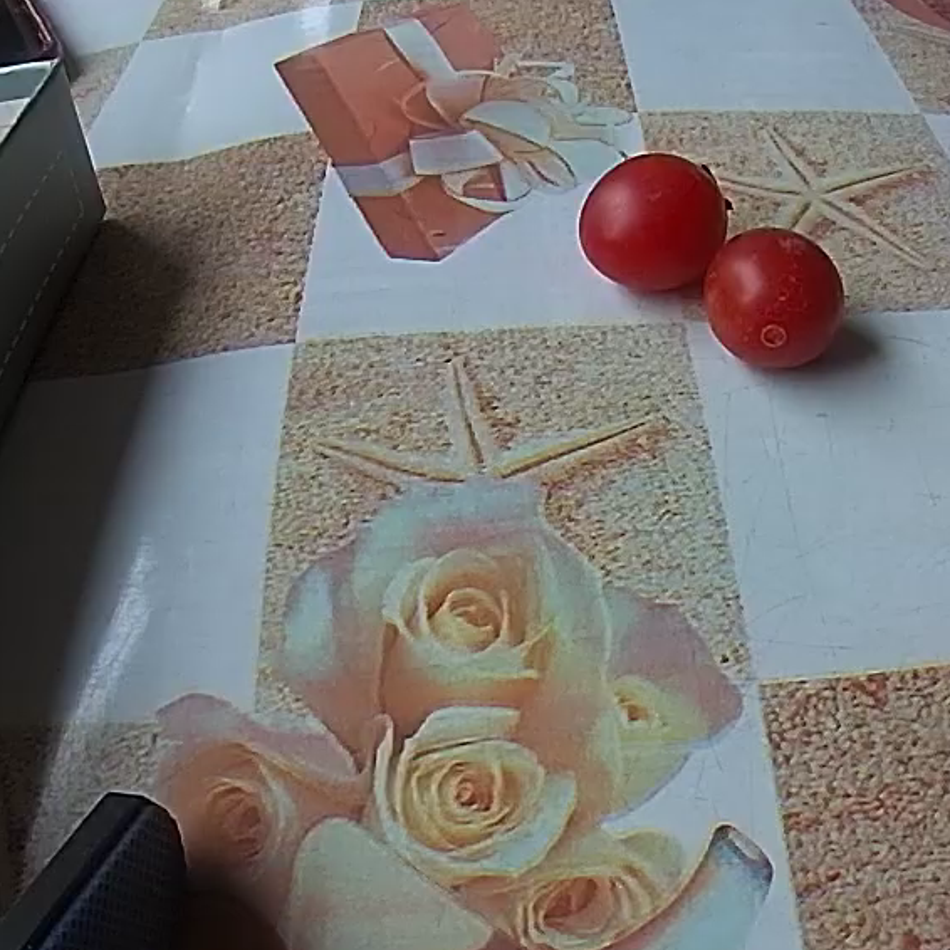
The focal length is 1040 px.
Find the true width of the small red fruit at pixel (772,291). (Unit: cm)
2.1 cm
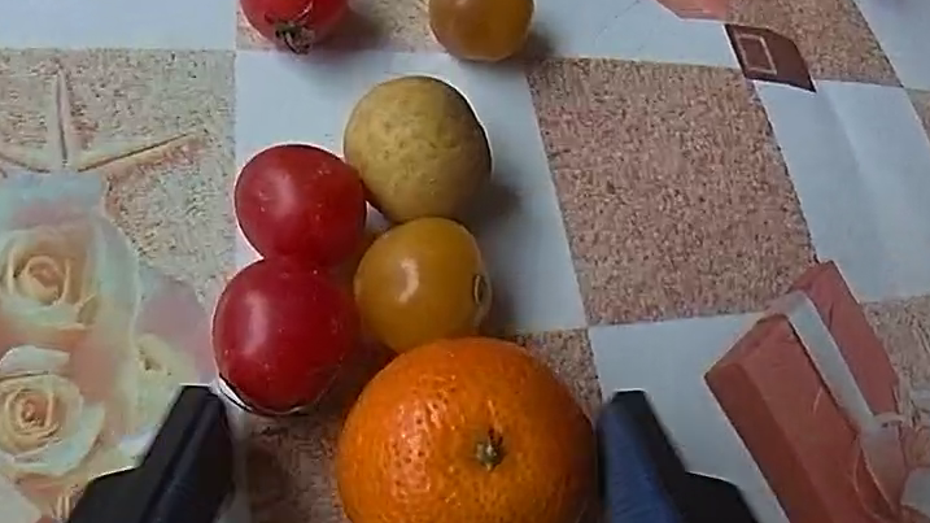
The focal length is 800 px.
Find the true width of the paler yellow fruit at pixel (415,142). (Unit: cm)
2.3 cm
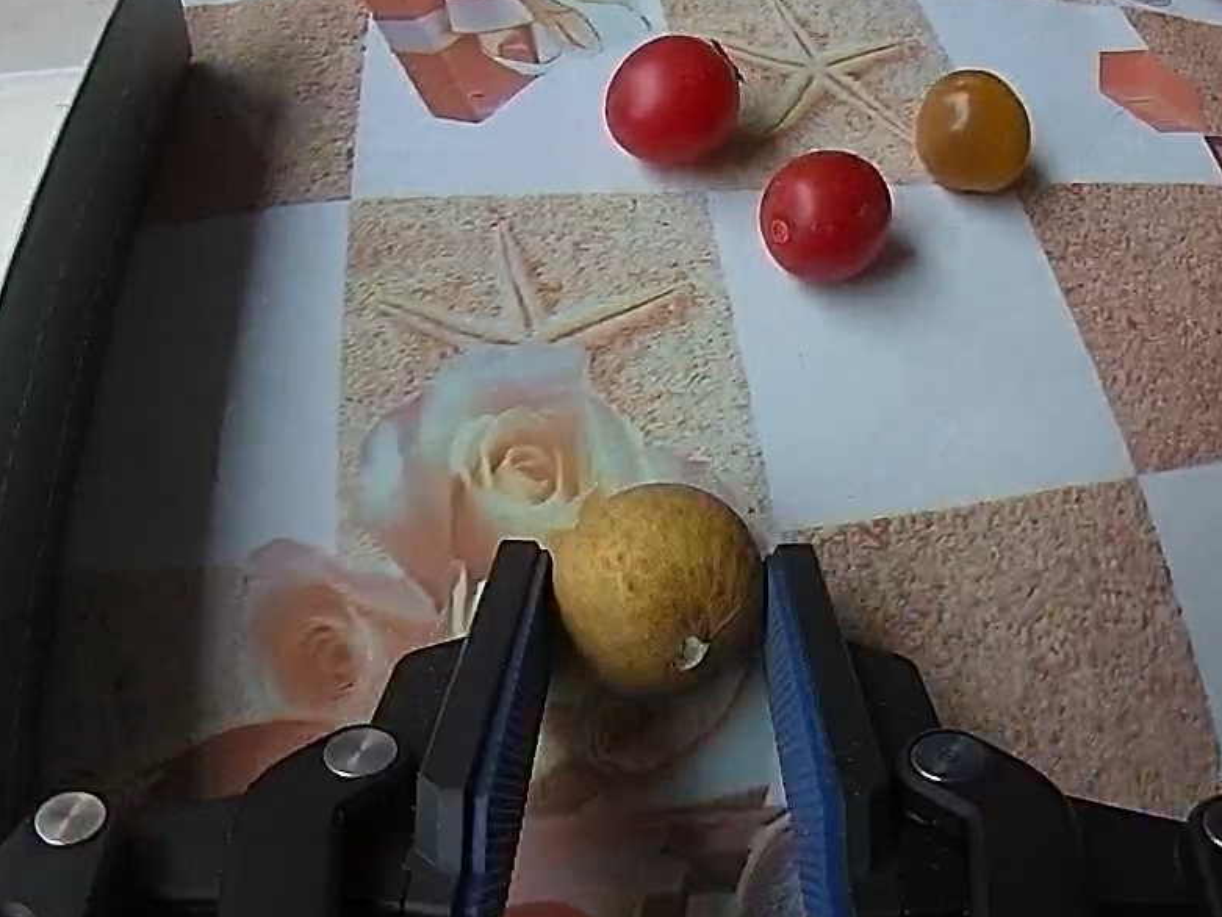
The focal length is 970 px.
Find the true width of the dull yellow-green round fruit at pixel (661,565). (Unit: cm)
2.5 cm
